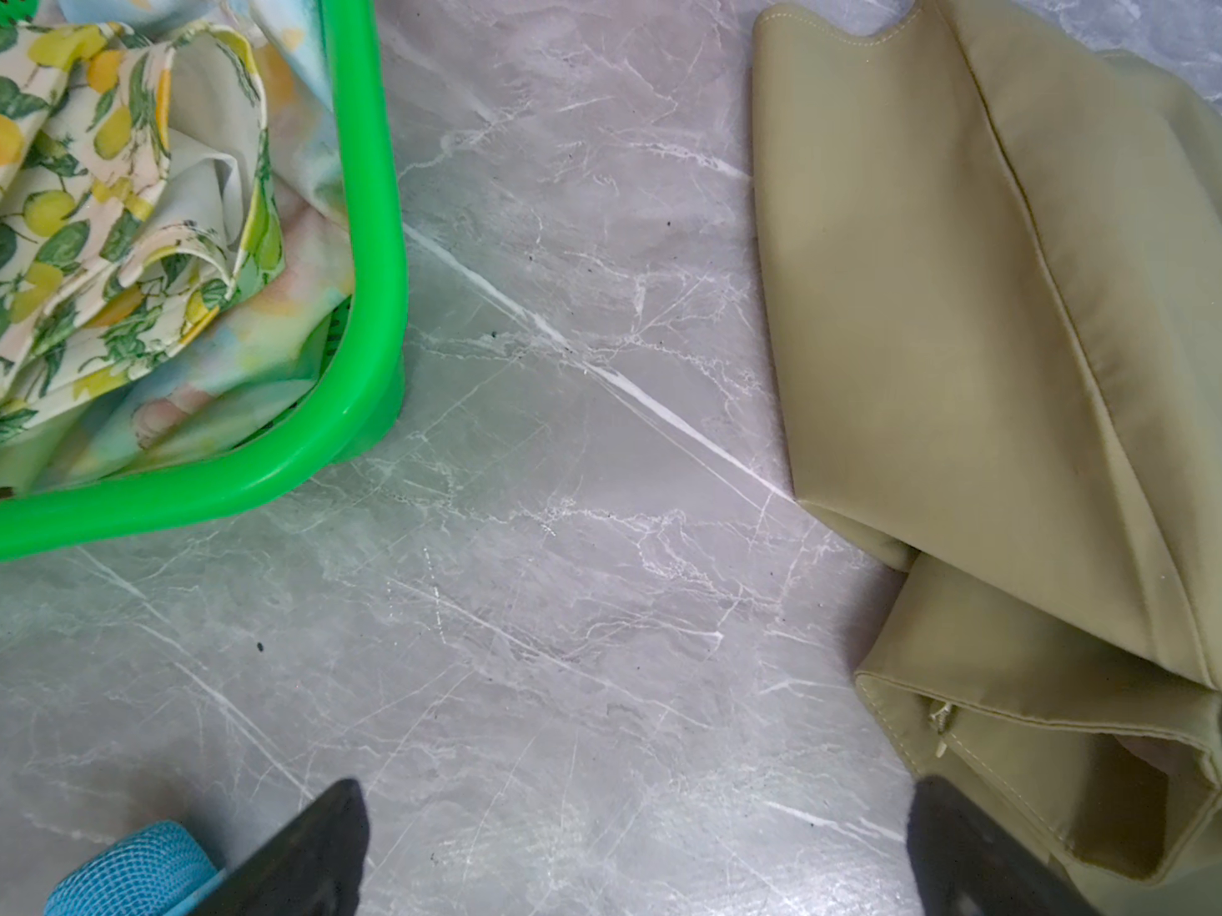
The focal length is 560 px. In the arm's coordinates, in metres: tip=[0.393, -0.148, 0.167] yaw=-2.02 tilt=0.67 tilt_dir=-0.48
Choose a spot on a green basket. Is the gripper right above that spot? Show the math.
Green basket: at (341, 419)
Spot straight below the gripper: (636, 691)
Error right in the image: about -0.086 m
Error up in the image: about 0.083 m
Image right, in the arm's axes = (cos(yaw), sin(yaw)) = (cos(-2.02), sin(-2.02)) = (-0.434, -0.901)
Image up, in the arm's axes = (-sin(yaw), cos(yaw)) = (0.901, -0.434)
Move = error right * image right + error up * image up = -0.086 * (-0.434, -0.901) + 0.083 * (0.901, -0.434) = (0.112, 0.041) m
Target = tip + move = (0.393, -0.148) + (0.112, 0.041) = (0.505, -0.107) m
Length of the move = sqrt(0.112^2 + 0.041^2) = 0.119 m
Lined up (within 0.02 m)? 0.119 >= 0.02, so no
